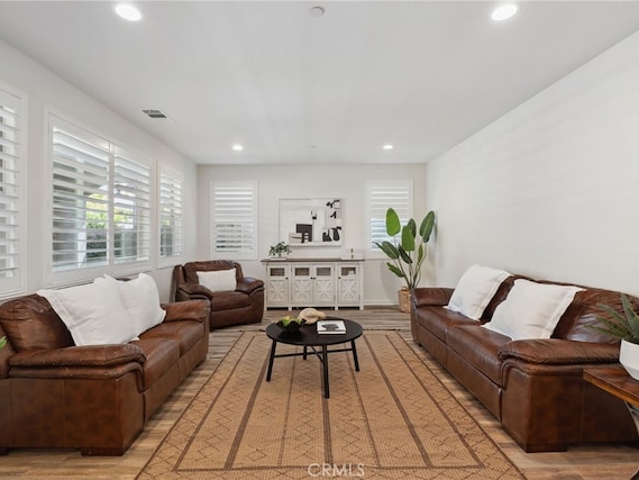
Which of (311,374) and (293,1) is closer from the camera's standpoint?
(293,1)

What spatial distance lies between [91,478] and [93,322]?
0.96 meters

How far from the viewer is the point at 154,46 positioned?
7.88ft

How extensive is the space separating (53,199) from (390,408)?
317cm

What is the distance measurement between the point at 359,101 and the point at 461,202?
2435 millimetres

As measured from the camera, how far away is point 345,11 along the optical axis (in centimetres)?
207

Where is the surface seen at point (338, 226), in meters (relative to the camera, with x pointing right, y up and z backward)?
(0.35, 0.25, -6.36)

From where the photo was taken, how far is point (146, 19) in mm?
2103

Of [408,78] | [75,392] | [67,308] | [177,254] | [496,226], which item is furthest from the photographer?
[177,254]

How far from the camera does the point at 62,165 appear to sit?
9.56 ft

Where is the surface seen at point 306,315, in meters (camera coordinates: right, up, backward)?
(-0.13, -0.73, -3.34)

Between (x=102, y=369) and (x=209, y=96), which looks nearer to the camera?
(x=102, y=369)

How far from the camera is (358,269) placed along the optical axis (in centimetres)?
596

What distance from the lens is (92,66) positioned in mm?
2692

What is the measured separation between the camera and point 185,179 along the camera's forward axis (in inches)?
225

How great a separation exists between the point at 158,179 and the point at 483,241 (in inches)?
173

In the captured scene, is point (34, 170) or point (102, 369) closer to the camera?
point (102, 369)

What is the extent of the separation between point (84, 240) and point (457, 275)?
470cm

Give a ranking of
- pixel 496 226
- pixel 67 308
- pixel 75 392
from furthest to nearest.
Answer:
pixel 496 226 → pixel 67 308 → pixel 75 392

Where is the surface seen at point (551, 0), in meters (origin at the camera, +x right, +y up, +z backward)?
(1.34, 1.38, -2.01)

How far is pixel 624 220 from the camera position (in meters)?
2.47

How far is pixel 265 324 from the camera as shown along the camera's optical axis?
5.09 metres

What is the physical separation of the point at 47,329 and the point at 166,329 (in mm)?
905
